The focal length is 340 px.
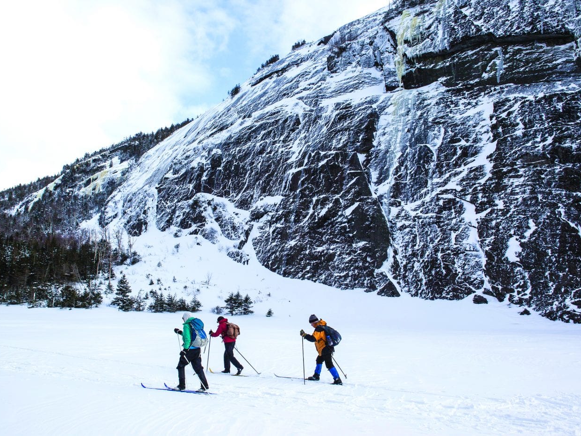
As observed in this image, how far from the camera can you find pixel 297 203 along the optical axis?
38684 mm

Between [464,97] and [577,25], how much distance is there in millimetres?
11149

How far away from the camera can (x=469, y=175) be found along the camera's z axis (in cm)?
3112

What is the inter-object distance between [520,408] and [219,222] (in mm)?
40926

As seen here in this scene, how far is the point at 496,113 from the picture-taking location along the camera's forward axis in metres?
33.0

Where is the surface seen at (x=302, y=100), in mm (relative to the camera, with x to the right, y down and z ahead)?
(1691, -16419, 48300)

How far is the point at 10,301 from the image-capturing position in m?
33.9

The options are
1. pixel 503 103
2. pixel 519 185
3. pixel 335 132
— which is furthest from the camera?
pixel 335 132

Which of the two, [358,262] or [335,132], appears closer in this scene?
[358,262]

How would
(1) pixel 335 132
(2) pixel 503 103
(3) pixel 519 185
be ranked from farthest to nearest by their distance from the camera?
(1) pixel 335 132 → (2) pixel 503 103 → (3) pixel 519 185

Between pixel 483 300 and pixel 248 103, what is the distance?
45.0m

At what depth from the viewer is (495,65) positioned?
35985mm

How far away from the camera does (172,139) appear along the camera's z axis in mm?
72327

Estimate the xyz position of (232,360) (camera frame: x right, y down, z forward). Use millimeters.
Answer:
(-1619, 3947, 9513)

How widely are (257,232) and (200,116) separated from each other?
4584 cm

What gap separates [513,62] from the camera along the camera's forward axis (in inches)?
1383

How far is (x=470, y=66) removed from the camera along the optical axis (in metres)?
37.5

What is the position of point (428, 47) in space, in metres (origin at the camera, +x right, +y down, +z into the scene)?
(15.90, -19.68, 40.15)

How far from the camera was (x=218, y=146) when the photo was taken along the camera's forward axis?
168 ft

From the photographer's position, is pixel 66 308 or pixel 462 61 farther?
pixel 462 61

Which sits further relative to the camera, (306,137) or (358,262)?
(306,137)

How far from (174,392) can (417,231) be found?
27.6 meters

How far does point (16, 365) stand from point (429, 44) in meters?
46.0
